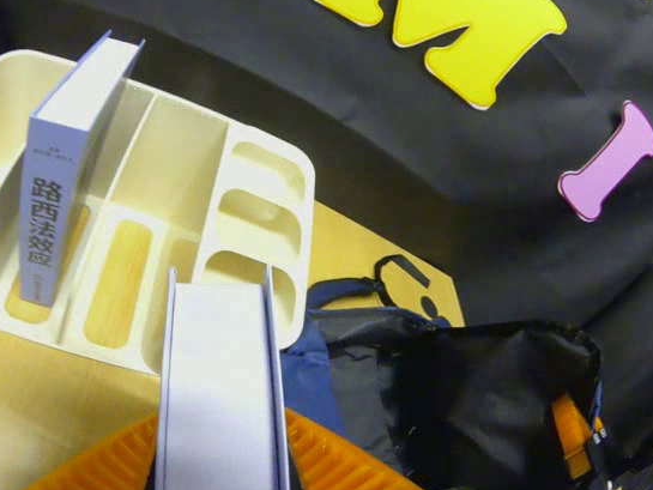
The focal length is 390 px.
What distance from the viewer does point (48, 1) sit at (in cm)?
34.4

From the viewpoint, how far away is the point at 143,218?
1.360 ft

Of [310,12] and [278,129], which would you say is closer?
[310,12]

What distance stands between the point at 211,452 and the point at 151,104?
0.340 meters

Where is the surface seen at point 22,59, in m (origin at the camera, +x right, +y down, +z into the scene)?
(-0.264, -0.209, 0.228)

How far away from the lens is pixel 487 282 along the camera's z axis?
808mm

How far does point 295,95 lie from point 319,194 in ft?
0.723

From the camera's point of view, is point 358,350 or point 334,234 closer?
point 358,350

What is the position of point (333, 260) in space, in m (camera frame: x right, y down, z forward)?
(0.013, 0.029, 0.633)

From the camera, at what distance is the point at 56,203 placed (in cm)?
19.0

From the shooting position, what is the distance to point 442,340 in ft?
1.407

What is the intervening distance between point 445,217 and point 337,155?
10.16 inches

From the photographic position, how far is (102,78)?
0.645 feet

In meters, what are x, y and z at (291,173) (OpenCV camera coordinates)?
(-0.033, -0.083, 0.382)

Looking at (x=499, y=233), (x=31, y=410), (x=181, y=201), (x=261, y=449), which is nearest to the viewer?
(x=261, y=449)

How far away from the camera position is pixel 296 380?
1.283 ft

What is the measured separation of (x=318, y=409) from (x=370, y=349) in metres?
0.120

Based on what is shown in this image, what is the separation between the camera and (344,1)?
1.465ft

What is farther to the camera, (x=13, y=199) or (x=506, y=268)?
(x=506, y=268)

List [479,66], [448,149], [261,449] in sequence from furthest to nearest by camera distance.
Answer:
[448,149], [479,66], [261,449]

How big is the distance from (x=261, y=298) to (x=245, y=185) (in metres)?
0.222

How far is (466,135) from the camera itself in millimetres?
603

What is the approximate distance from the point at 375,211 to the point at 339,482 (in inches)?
26.01
